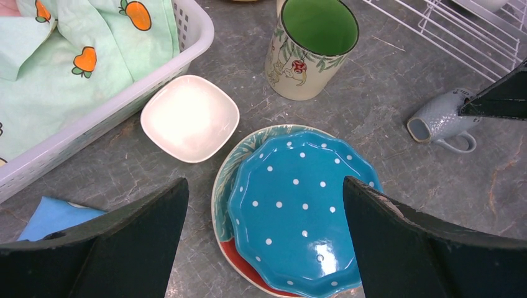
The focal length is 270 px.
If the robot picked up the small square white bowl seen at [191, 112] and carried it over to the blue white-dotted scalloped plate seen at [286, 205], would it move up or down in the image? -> down
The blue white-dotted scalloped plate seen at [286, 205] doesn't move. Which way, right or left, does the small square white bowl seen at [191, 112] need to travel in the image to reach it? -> right
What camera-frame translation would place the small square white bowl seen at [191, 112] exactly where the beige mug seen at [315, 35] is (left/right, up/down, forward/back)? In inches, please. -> 6.6 inches right; 4.6 inches up; 1.7 inches forward
